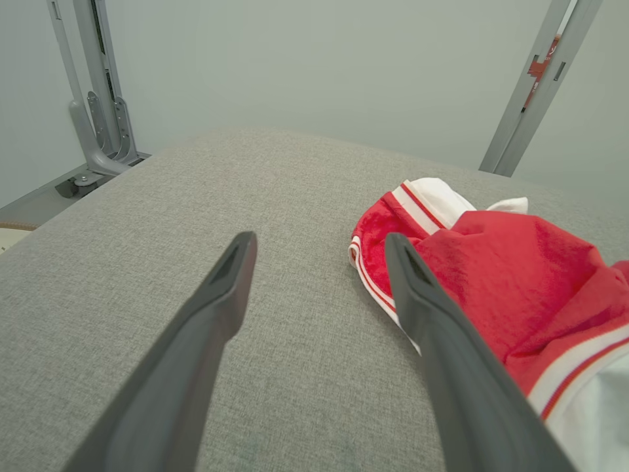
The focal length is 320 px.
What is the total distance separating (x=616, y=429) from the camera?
0.17m

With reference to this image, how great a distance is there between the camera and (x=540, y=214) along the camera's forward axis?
34.8cm

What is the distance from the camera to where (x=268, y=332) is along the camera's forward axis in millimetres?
206

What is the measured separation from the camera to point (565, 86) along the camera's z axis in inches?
23.81

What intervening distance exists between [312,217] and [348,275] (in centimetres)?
7.5

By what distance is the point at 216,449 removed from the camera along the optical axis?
161 mm

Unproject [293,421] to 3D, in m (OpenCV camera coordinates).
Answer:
(-0.012, 0.100, 0.173)

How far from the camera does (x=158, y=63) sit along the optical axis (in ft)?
2.55

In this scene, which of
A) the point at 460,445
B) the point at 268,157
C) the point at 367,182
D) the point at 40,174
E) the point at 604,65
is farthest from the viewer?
the point at 40,174

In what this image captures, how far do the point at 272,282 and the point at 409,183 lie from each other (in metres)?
0.14

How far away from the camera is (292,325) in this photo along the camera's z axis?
211 millimetres

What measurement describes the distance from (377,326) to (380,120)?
618mm

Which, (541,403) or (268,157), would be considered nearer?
(541,403)

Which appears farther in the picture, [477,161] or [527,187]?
[477,161]

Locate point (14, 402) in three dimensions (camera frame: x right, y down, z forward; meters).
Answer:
(-0.160, 0.089, 0.162)

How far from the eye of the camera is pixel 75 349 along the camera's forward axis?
0.615ft

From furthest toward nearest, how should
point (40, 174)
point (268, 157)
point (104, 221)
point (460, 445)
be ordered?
point (40, 174) → point (268, 157) → point (104, 221) → point (460, 445)

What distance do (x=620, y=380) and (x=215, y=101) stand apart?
34.26 inches

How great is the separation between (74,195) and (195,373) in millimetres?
1004

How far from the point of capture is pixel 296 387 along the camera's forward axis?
18.5 centimetres

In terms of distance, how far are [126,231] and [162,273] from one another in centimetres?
6.5

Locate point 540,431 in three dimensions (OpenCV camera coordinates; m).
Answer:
(0.037, 0.032, 0.052)

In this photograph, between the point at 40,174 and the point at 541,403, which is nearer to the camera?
the point at 541,403
